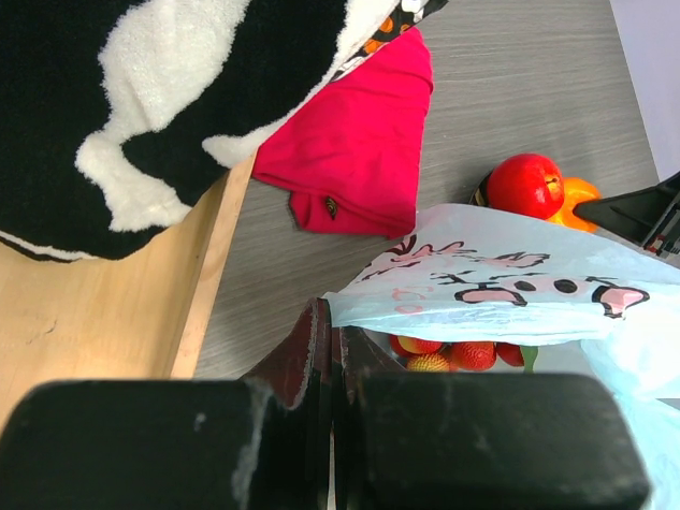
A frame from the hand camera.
Q1. camera to point (289, 127) distance pls
A1. 0.396 metres

Q2. From this vantage point, how far off is point (299, 194)?
A2. 0.399 metres

Q3. Depth to point (145, 175), please.
A3. 0.239 metres

Q4. Determine the distance from point (186, 76) to point (145, 175).
A4. 0.085 metres

